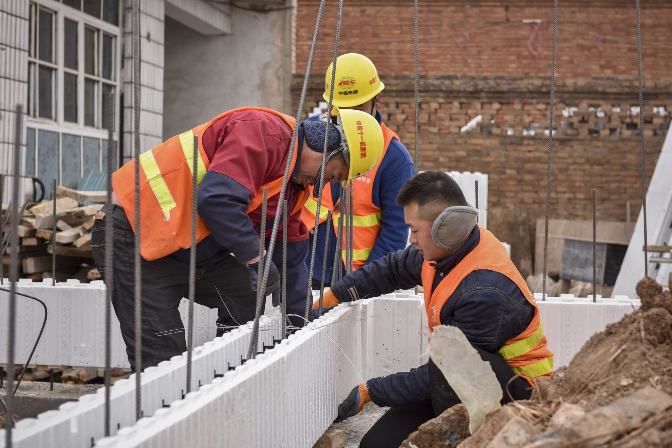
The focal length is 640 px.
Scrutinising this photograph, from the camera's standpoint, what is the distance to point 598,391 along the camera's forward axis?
1762 mm

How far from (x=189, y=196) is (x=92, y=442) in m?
1.24

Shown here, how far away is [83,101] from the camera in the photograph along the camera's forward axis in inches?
296

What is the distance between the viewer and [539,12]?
1324 cm

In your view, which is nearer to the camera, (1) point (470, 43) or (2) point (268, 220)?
(2) point (268, 220)

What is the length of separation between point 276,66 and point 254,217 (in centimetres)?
815

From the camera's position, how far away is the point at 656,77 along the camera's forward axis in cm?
1288

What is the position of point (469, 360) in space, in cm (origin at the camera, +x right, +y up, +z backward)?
(44, -45, -208)

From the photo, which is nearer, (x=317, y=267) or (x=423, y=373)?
(x=423, y=373)

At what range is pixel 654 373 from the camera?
1.72 metres

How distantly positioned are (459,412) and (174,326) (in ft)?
4.63

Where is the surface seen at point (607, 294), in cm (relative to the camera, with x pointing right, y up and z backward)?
(378, -98, -884)

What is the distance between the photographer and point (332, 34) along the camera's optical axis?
13.3 m

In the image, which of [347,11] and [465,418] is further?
[347,11]

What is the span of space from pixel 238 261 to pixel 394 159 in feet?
4.08

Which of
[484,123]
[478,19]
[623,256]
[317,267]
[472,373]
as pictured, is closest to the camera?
[472,373]

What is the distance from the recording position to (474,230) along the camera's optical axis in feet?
8.98

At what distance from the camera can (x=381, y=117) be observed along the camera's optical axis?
4109 millimetres

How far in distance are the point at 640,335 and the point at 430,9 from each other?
41.4 feet

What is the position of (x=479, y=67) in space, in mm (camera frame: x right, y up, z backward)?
(3001, 3295, -13336)

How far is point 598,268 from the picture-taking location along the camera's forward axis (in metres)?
9.16

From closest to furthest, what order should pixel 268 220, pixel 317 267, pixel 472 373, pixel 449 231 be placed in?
pixel 472 373
pixel 449 231
pixel 268 220
pixel 317 267

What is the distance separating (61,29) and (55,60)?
35 centimetres
